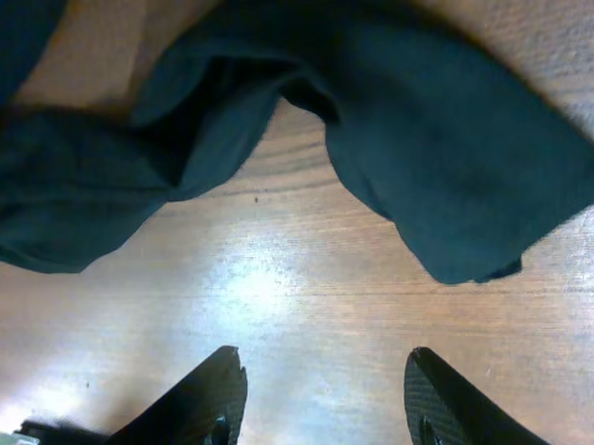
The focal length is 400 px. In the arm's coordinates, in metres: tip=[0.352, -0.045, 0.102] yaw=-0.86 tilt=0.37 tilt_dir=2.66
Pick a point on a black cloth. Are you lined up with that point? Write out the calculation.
Black cloth: at (459, 156)
Where the gripper would land: (403, 184)
Offset right in the image: about 0.022 m
Offset up in the image: about 0.014 m
Image right, in the arm's axes = (cos(yaw), sin(yaw)) = (cos(-0.86), sin(-0.86)) = (0.652, -0.758)
Image up, in the arm's axes = (-sin(yaw), cos(yaw)) = (0.758, 0.652)
Move = offset right * image right + offset up * image up = 0.022 * (0.652, -0.758) + 0.014 * (0.758, 0.652) = (0.025, -0.008) m
Target = tip + move = (0.352, -0.045) + (0.025, -0.008) = (0.377, -0.053) m
Distance to move = sqrt(0.025^2 + (-0.008)^2) = 0.026 m
Lined up (within 0.02 m)? 0.026 >= 0.02, so no
